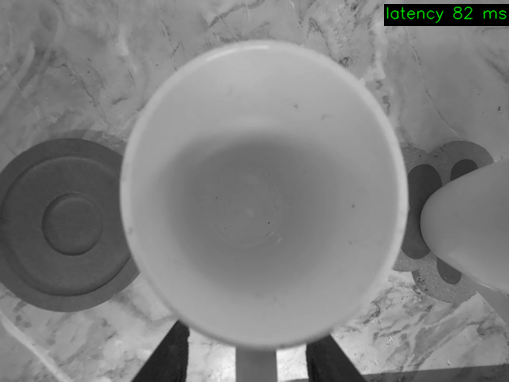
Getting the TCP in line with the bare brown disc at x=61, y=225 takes 12.6 centimetres to the left and 0.4 centimetres up.
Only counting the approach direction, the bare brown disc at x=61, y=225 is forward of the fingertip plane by 7.6 centimetres.
